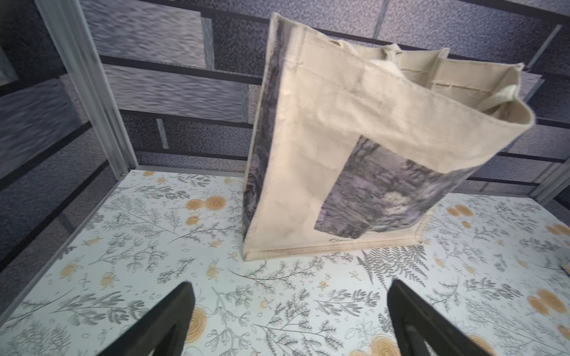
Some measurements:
To land the fingertips on the tote bag seen at <354, 154>, translate the gripper 68mm to the right, 15mm up and 129mm forward.
